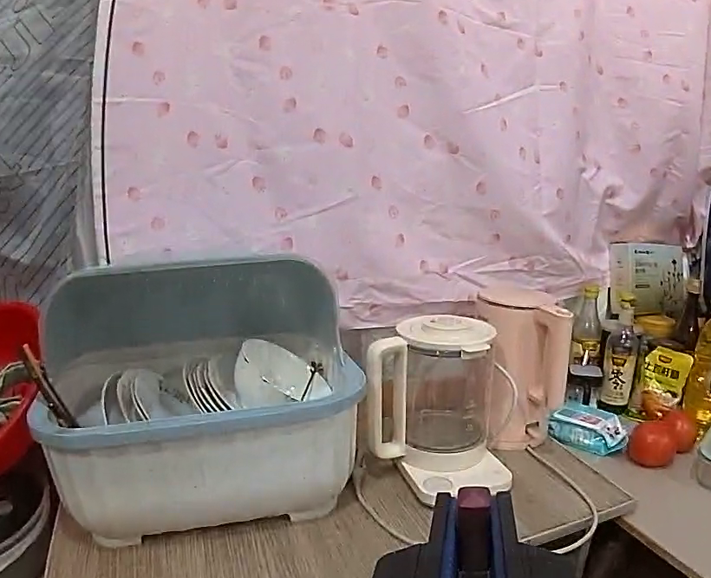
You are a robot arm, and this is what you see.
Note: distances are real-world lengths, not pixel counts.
straight-line distance pixel x=236, y=297 to pixel x=504, y=319 ... 15 in
distance camera to pixel x=236, y=297 ... 29 in
pixel x=284, y=545 camera range ... 23 in
pixel x=592, y=202 distance from viewpoint ... 40 in
camera depth of pixel x=505, y=207 ... 36 in
estimated depth of pixel x=504, y=319 ... 30 in
